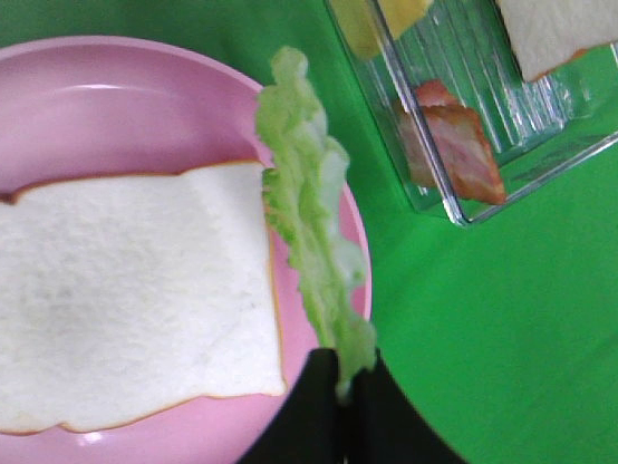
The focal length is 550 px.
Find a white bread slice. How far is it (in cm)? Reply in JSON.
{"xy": [129, 300], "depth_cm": 22.0}
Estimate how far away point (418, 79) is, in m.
0.302
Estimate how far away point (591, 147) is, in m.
0.290
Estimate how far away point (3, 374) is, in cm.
20.7
